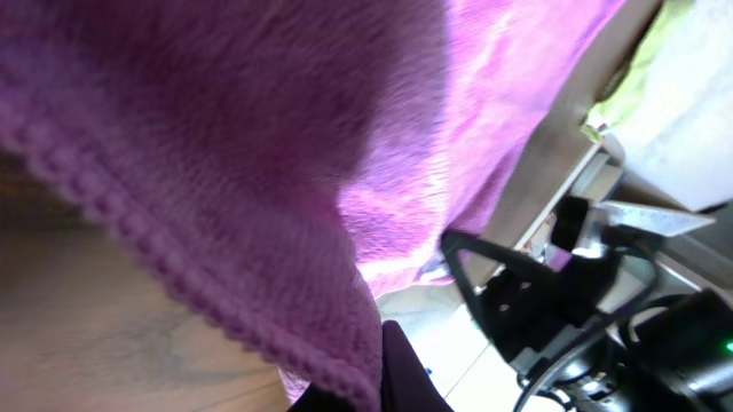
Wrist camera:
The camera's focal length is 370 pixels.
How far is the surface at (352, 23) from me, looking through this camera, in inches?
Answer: The depth is 3.1 in.
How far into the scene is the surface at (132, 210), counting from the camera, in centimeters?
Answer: 6.0 cm.
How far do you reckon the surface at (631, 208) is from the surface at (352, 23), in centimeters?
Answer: Best guess: 152.5 cm.
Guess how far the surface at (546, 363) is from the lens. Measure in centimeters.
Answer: It's about 22.8 cm away.
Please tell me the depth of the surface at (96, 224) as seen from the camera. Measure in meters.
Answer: I'd say 0.069 m.
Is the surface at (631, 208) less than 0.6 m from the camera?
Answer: No.
